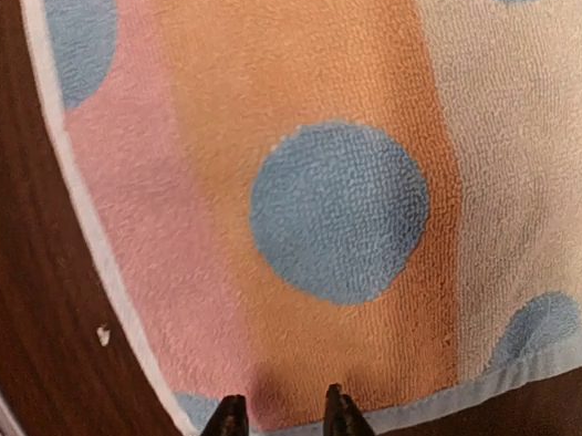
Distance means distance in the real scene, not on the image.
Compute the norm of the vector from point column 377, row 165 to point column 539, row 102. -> 5 centimetres
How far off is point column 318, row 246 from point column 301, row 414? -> 6 centimetres
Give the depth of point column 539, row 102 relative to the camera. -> 8 centimetres
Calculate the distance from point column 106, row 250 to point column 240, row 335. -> 4 centimetres
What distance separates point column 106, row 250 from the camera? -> 9 centimetres
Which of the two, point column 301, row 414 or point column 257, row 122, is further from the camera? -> point column 301, row 414
